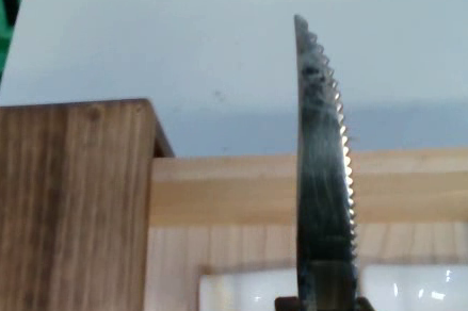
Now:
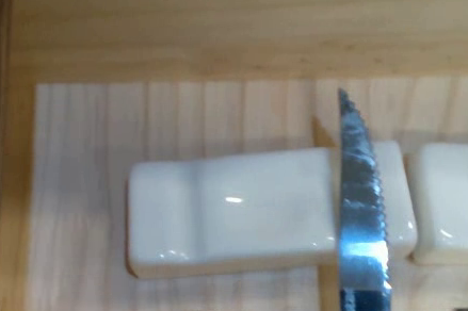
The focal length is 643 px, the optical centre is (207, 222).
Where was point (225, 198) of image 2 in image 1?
[252, 297]
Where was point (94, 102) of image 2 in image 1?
[179, 239]
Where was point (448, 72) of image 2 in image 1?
[383, 222]
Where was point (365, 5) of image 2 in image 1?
hidden
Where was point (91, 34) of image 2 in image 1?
[180, 209]
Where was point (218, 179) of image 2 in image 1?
[249, 286]
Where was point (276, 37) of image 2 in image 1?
[280, 209]
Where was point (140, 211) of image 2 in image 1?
[206, 304]
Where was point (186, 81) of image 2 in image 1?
[231, 226]
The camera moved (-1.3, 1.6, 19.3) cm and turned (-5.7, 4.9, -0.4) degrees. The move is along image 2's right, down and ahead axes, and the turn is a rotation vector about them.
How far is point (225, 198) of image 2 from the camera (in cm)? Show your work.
In image 1: (252, 297)
Lens distortion: small
Without the rotation = (252, 297) rotated by (5.7, -4.9, 0.4) degrees = (196, 233)
Disparity in y = 233 - 198 = 35 px
Pixels from centre = 233 - 222 = 11 px
Depth = (focal length × move down - pixels from centre × move ahead) / disparity = (643 × 1.6 - 11 × 19.3) / 35 = (1028.8 - 212.3) / 35 = 816.5 / 35 = 23.3 cm
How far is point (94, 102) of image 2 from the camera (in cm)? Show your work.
In image 1: (179, 239)
Lens distortion: small
Without the rotation = (179, 239) rotated by (5.7, -4.9, 0.4) degrees = (123, 174)
Disparity in y = 174 - 102 = 72 px
Pixels from centre = 174 - 222 = -48 px
Depth = (focal length × move down - pixels from centre × move ahead) / disparity = (643 × 1.6 - (-48) × 19.3) / 72 = (1028.8 - (-926.4)) / 72 = 1955.2 / 72 = 27.2 cm
